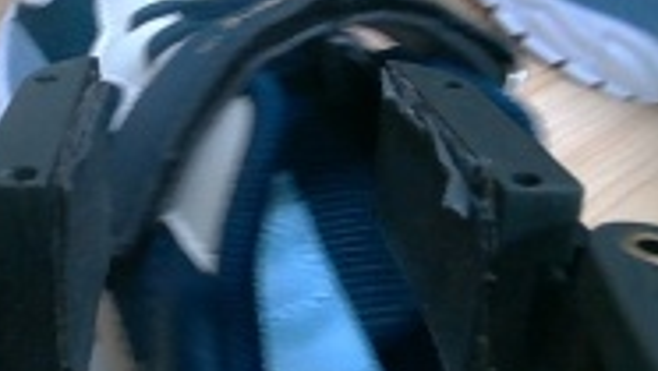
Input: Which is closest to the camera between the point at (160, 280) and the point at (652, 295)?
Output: Between the point at (160, 280) and the point at (652, 295), the one closer to the camera is the point at (652, 295).
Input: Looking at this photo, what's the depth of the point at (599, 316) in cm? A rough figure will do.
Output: From the lens, the point at (599, 316) is about 7 cm away.
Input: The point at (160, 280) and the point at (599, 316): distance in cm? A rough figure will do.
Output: Taking depth into account, the point at (160, 280) and the point at (599, 316) are 5 cm apart.
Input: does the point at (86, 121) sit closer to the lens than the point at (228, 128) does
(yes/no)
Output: yes
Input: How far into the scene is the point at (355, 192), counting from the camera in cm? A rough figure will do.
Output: Looking through the camera, the point at (355, 192) is about 14 cm away.
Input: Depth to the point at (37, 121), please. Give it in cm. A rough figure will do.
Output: From the lens, the point at (37, 121) is about 9 cm away.
